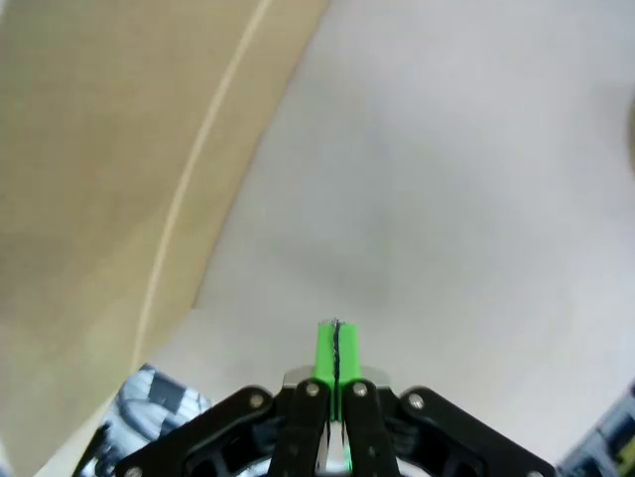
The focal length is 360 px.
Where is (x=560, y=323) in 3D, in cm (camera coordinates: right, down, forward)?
(22.0, 7.0, 27.6)

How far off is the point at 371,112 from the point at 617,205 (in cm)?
23.1

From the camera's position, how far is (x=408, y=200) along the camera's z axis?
26.2cm

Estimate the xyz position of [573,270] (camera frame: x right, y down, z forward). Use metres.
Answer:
(0.221, 0.020, 0.260)

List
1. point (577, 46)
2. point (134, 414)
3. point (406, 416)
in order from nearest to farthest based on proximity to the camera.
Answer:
point (406, 416), point (577, 46), point (134, 414)

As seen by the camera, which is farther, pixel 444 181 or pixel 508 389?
pixel 508 389

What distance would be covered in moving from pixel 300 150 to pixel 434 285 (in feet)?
0.487

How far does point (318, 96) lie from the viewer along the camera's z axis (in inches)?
9.72

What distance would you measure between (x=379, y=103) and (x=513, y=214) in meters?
0.133

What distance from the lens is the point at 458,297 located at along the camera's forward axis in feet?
0.918

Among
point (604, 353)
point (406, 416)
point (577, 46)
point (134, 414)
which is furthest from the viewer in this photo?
point (134, 414)

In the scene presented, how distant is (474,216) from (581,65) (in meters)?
0.162

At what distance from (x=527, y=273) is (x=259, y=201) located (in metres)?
0.227

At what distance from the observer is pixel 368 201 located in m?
0.266

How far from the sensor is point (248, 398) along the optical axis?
100mm

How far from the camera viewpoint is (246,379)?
0.330 metres

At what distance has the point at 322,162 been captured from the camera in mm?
261

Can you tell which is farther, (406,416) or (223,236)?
(223,236)

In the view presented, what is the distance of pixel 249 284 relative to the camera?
11.74 inches

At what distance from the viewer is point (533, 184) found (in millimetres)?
245

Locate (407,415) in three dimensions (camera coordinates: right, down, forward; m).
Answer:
(0.025, 0.048, 0.095)

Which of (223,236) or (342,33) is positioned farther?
(223,236)

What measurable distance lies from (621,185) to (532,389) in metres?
0.213
